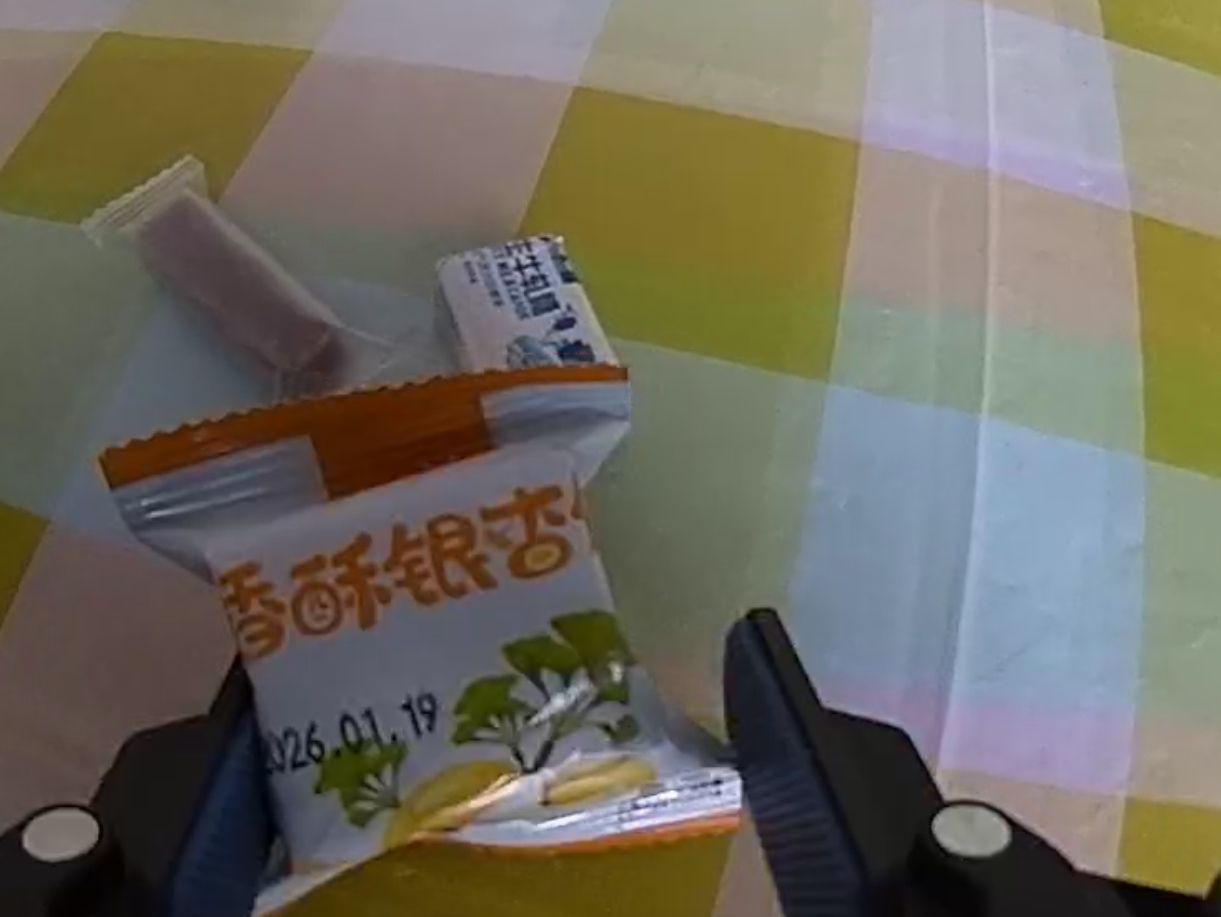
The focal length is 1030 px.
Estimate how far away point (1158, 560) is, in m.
0.136
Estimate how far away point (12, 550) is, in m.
0.150
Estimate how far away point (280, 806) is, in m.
0.094
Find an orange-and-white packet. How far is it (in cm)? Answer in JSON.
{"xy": [400, 548], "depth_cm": 10.1}
